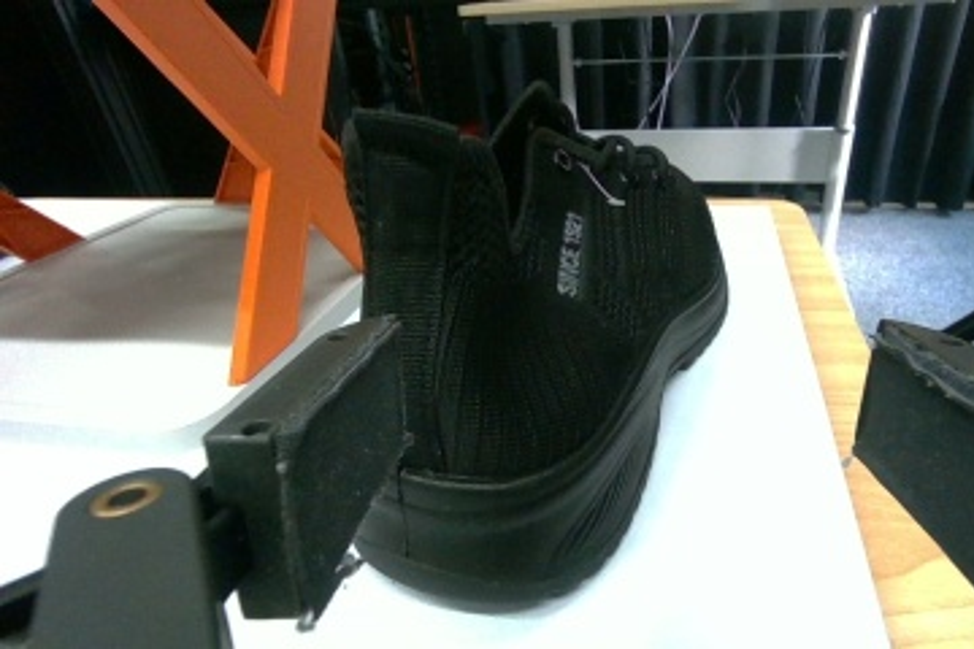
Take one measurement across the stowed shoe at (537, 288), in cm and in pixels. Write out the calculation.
Physical span ≈ 16.3 cm
Endpoints: (532, 88), (546, 596)
Apparent span = sqrt((546 - 532)^2 + (596 - 88)^2) = 508 px
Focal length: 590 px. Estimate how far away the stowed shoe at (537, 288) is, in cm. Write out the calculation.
Distance from the camera = focal length * physical span / apparent span = 590 * 16.3 / 508 = 18.9 cm
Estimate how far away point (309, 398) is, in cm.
7.0
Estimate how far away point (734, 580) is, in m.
0.16
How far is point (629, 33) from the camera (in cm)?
187.7
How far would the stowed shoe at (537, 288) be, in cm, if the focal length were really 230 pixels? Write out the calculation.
Distance from the camera = focal length * physical span / apparent span = 230 * 16.3 / 508 = 7.4 cm
